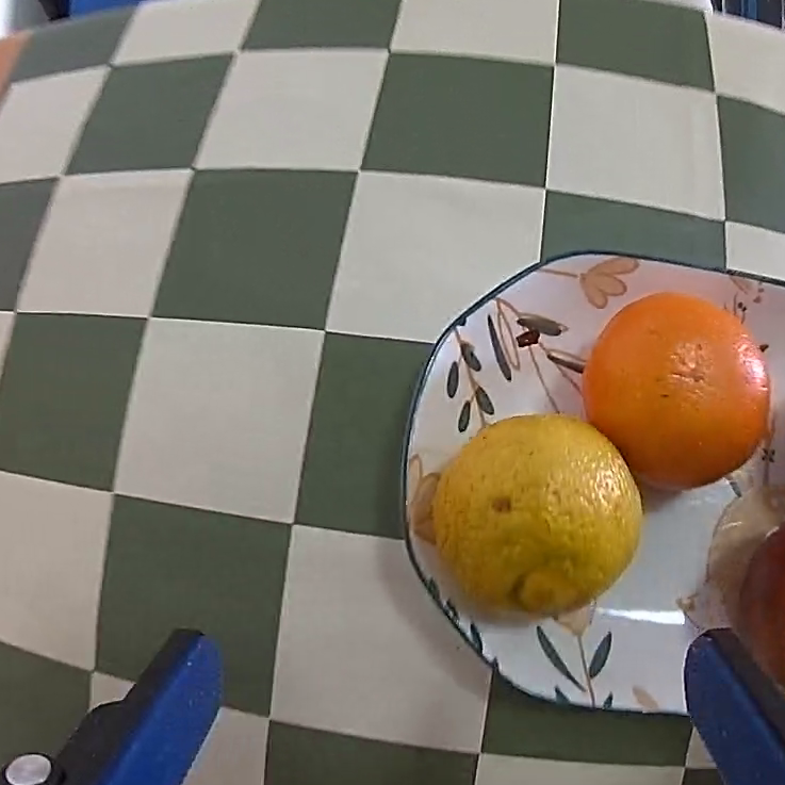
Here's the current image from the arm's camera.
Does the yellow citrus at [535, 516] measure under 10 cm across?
Yes.
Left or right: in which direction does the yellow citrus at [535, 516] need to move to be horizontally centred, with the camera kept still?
left
